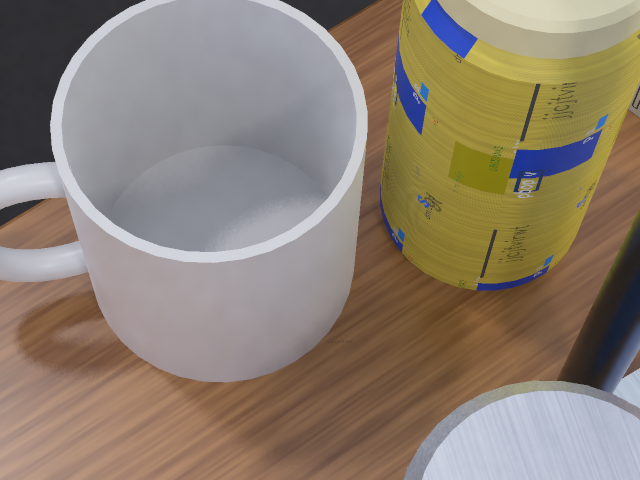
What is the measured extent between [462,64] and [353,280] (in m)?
0.13

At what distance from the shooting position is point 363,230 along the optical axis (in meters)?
0.48

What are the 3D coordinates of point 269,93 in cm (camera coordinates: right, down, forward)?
(-1.6, -4.5, 45.5)

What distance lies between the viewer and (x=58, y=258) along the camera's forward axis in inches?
17.62

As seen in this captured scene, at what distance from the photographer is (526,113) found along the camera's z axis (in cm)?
36.7

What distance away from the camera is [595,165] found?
1.350 feet

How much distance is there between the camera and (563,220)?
435 mm

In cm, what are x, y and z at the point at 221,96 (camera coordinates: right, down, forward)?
(-3.1, -4.5, 46.2)

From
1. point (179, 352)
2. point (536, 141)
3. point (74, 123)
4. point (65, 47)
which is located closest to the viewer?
point (536, 141)

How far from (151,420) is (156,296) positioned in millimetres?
64

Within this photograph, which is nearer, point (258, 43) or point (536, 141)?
point (536, 141)

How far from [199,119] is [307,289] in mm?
85

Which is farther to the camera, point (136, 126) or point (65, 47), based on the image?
point (65, 47)

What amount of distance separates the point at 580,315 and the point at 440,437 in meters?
0.14

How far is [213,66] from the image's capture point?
0.45 meters

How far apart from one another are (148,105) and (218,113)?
2.7cm

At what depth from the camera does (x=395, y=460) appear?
0.45m

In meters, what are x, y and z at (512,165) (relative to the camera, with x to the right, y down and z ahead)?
(0.051, -0.020, 0.392)

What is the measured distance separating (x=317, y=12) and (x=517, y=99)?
0.77m

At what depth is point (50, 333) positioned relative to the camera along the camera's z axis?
465 millimetres

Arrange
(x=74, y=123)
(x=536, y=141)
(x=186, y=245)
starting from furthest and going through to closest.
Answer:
(x=186, y=245) > (x=74, y=123) > (x=536, y=141)

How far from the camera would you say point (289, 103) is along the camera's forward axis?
0.45 meters
